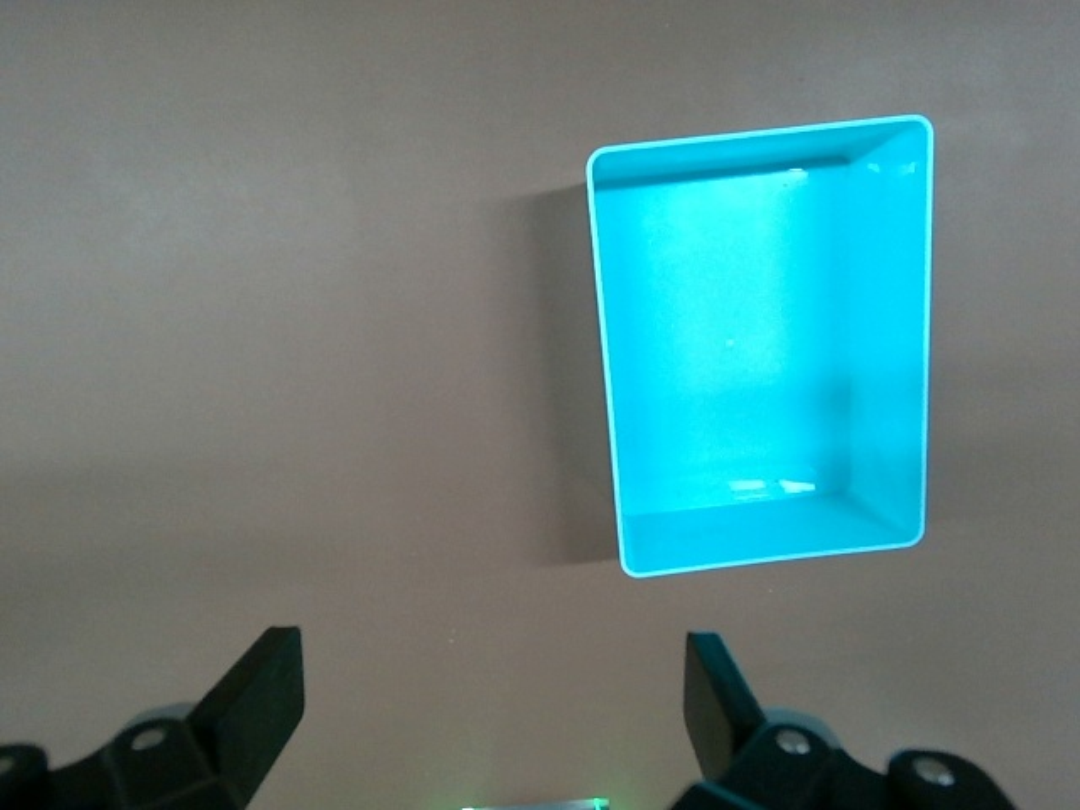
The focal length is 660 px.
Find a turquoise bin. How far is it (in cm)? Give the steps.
Location: (763, 257)
Edges: (604, 360), (927, 332)
Size in the image = √((927 - 604)² + (360 - 332)²) = 324 px
Real size ≈ 25.0 cm
Distance = focal length · real size / size in the image = 660 · 25.0 / 324 = 50.9 cm
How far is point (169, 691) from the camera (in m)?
0.637
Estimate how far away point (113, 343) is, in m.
0.566
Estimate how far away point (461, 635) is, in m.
0.631
